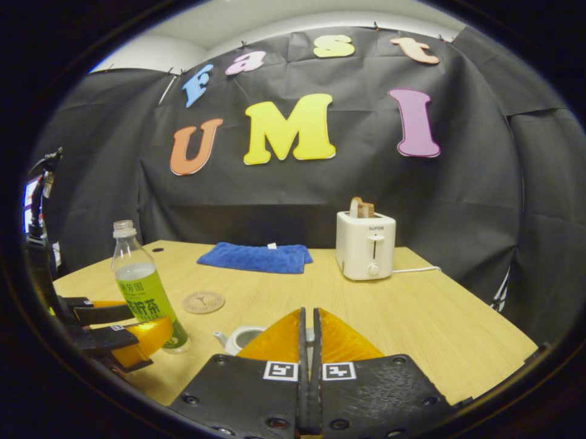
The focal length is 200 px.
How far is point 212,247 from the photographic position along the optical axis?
732 millimetres

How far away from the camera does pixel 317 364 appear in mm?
66

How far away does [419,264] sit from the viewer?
462mm

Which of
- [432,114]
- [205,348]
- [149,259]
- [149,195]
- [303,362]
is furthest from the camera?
[149,195]

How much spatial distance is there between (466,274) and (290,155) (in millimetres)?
808

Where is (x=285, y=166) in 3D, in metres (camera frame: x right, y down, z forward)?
(-0.030, -0.211, 0.667)

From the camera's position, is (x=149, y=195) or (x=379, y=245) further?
(x=149, y=195)

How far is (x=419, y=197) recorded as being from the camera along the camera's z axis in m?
0.541

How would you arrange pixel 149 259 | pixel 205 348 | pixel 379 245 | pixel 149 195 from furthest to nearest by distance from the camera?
pixel 149 195
pixel 379 245
pixel 205 348
pixel 149 259

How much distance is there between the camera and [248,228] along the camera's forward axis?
728 millimetres

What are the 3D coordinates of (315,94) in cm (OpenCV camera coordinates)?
(6.9, -55.1, 60.0)

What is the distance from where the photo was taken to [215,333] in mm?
169

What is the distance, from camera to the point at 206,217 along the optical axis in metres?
0.772

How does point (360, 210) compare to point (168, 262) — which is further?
point (168, 262)

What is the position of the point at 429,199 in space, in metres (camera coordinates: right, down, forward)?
(0.448, -0.080, 0.528)

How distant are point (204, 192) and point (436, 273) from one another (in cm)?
88.1

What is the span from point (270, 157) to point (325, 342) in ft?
2.263

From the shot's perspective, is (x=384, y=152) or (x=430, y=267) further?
(x=384, y=152)

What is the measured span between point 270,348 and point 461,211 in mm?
708

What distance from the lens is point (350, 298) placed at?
344 mm

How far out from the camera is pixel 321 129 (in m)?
0.610

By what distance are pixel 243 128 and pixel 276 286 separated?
26.92 inches

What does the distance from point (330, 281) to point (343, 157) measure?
443 mm
